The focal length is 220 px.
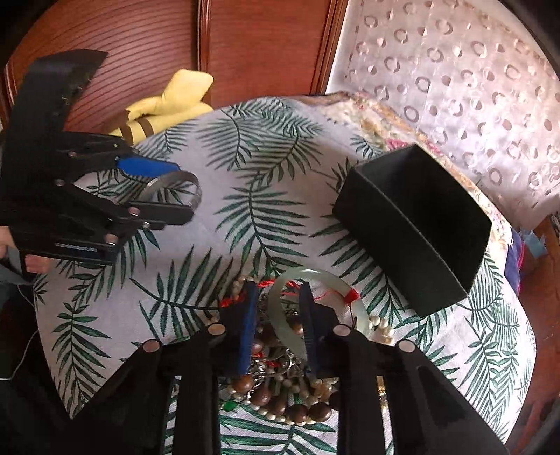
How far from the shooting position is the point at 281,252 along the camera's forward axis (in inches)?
6.70

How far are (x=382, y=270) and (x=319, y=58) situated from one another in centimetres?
126.2

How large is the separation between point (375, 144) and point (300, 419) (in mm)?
980

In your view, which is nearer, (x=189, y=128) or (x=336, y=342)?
(x=336, y=342)

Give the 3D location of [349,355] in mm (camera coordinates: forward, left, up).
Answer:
(62, -24, -40)

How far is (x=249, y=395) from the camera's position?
3.98 inches

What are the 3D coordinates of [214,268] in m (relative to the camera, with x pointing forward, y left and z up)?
(0.157, 0.049, -0.024)

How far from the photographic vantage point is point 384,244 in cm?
15.4

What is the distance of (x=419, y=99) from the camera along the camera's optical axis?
4.183ft

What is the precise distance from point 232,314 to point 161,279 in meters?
0.09

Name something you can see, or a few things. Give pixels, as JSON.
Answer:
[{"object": "pale green jade bangle", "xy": [360, 308]}, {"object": "black open box", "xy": [413, 224]}, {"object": "wooden wardrobe", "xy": [263, 45]}]

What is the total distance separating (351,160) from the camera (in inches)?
9.78

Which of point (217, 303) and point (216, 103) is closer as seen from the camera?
point (217, 303)

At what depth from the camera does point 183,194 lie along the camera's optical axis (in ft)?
0.64

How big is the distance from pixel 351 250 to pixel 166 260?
15.4 cm

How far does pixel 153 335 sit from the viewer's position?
12.3cm

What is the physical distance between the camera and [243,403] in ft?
0.35

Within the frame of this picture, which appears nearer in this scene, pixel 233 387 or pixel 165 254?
pixel 233 387
